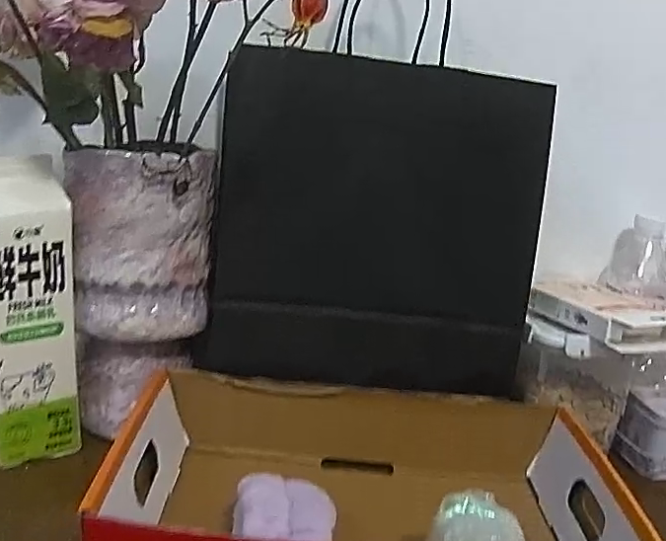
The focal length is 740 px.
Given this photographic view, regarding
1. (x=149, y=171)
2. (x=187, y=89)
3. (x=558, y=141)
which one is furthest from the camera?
(x=558, y=141)

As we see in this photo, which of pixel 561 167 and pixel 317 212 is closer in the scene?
pixel 317 212

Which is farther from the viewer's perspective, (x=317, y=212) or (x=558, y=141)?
(x=558, y=141)

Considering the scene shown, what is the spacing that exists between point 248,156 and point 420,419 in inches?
9.47

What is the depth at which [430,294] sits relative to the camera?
57.2cm

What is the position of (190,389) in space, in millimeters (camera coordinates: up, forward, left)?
(-91, 556, 110)

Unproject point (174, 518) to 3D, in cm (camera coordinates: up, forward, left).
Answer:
(-16.6, 46.6, 10.6)

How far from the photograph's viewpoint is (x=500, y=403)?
0.563 meters

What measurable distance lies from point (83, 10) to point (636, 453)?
57.7cm

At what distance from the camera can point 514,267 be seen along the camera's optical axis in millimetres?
568

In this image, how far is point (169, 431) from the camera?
20.64 inches

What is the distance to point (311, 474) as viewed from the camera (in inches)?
21.88

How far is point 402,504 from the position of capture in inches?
20.64

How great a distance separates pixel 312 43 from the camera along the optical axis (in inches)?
24.51

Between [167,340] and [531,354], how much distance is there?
29.7 cm

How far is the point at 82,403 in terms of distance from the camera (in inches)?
22.62

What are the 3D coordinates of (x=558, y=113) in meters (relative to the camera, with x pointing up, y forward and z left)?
(0.153, 0.667, -0.214)

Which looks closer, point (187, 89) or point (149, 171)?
point (149, 171)

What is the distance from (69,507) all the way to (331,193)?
0.975 feet

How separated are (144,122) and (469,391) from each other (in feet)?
1.146

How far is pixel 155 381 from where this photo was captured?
1.711ft

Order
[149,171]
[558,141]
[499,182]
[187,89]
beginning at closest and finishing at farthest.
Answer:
[149,171], [499,182], [187,89], [558,141]

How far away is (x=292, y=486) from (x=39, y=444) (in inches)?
8.34
